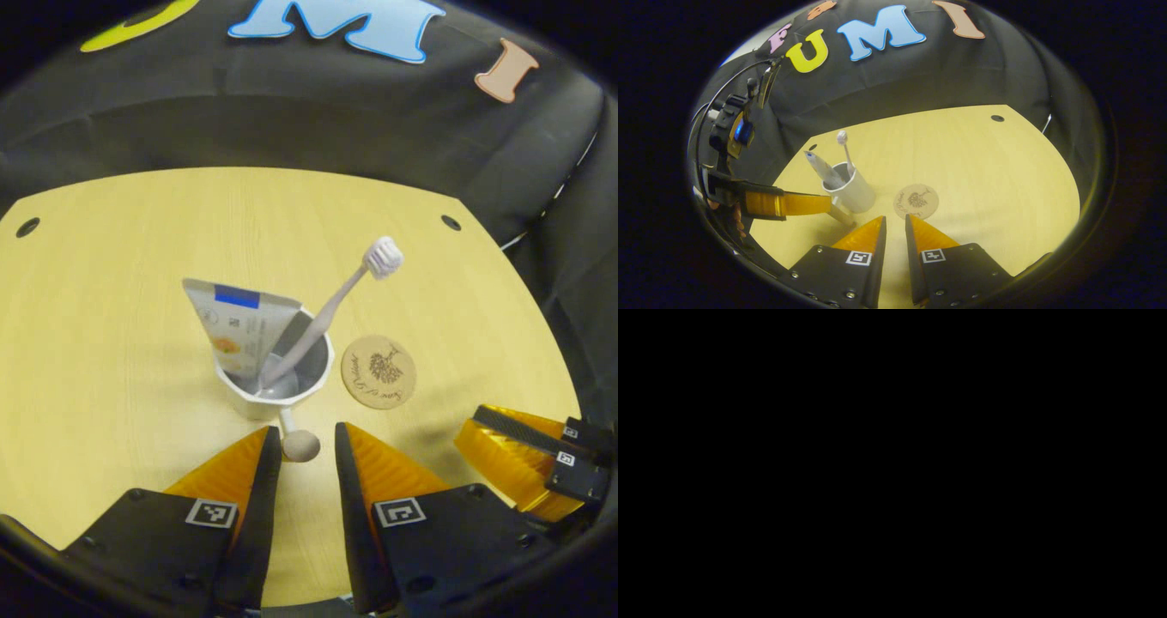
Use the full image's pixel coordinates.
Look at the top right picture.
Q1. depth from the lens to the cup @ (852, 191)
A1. 22.6 centimetres.

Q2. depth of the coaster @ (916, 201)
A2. 25.5 centimetres.

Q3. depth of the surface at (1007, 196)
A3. 19.3 centimetres.

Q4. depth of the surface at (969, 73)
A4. 39.0 centimetres.

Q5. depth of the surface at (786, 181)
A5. 46.3 centimetres.

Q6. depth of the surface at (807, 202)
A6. 16.2 centimetres.

